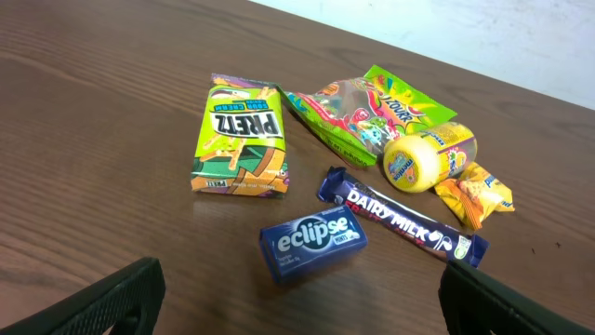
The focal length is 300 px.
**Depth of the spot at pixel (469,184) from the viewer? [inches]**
It's roughly 11.1 in from the lens.

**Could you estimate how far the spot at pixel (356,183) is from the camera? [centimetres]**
Looks like 27.0 cm.

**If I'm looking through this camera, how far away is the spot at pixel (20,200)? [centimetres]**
Maybe 22.1 cm.

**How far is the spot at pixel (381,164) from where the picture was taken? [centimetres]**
Around 33.0 cm.

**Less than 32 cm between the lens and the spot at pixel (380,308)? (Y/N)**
Y

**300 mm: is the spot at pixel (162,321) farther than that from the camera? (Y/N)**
N

